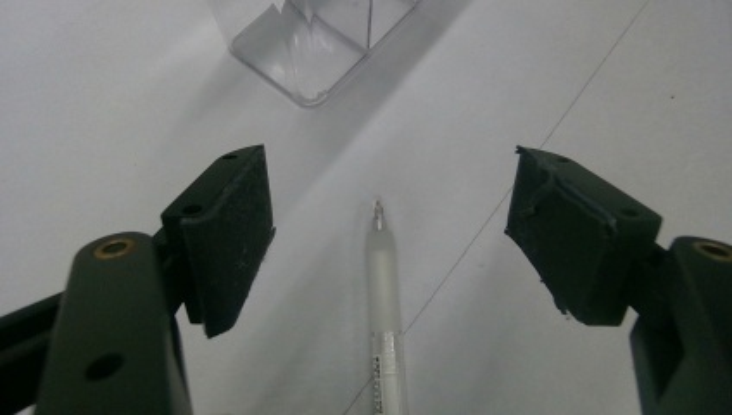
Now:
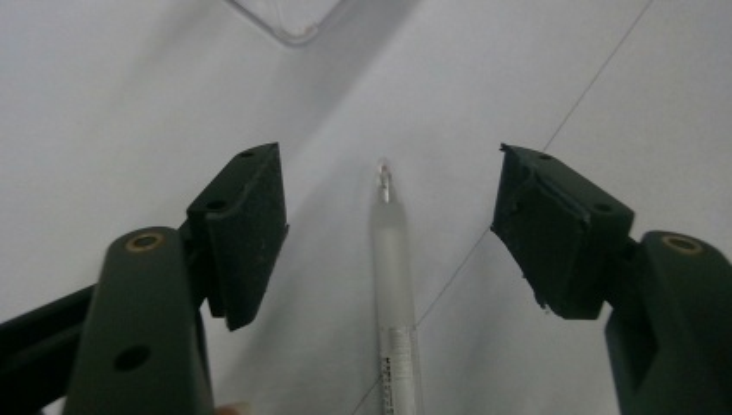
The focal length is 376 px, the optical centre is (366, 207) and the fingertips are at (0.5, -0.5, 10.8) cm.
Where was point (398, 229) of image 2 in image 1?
[388, 251]
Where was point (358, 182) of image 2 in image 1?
[354, 215]
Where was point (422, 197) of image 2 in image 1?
[408, 228]
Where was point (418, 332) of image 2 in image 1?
[404, 337]
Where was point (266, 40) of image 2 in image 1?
[286, 103]
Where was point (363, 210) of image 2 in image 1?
[359, 237]
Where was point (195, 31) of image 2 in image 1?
[230, 96]
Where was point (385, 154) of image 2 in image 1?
[378, 193]
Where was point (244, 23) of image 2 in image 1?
[269, 90]
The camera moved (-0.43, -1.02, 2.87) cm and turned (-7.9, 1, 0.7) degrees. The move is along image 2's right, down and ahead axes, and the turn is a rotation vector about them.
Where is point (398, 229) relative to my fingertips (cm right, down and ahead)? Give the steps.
Match in image 1: (388, 251)
Lens distortion: small
Without the rotation = (388, 251) rotated by (7.9, -1, -0.7) degrees = (382, 199)
Shift in y = 199 - 229 = -30 px
Pixels from centre = 199 - 207 = -8 px
Depth = (focal length × move down - pixels from centre × move ahead) / shift = (376 × (-1.02) - (-8) × 2.87) / (-30) = (-383.52 - (-22.96)) / (-30) = -360.56 / (-30) = 12.0 cm
Right of the camera = (x - centre x) × depth / focal length = (398 - 366) × 12.0 / 376 = 1.0 cm
Down from the camera = (y - centre y) × depth / focal length = (229 - 207) × 12.0 / 376 = 0.7 cm
Offset = (right, down, depth) - fingertips = (1.0, 0.7, 12.0) - (0.5, -0.5, 10.8) = (0.5, 1.2, 1.2) cm
Between the fingers? maybe
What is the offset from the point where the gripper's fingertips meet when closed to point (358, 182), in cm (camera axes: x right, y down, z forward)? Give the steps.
Match in image 1: (354, 215)
Lens distortion: small
Without the rotation = (354, 215) rotated by (7.9, -1, -0.7) degrees = (347, 163)
Shift in y = 163 - 182 = -19 px
Pixels from centre = 163 - 207 = -44 px
Depth = (focal length × move down - pixels from centre × move ahead) / shift = (376 × (-1.02) - (-44) × 2.87) / (-19) = (-383.52 - (-126.28)) / (-19) = -257.24 / (-19) = 13.5 cm
Right of the camera = (x - centre x) × depth / focal length = (358 - 366) × 13.5 / 376 = -0.3 cm
Down from the camera = (y - centre y) × depth / focal length = (182 - 207) × 13.5 / 376 = -0.9 cm
Offset = (right, down, depth) - fingertips = (-0.3, -0.9, 13.5) - (0.5, -0.5, 10.8) = (-0.8, -0.4, 2.7) cm
Between the fingers? no
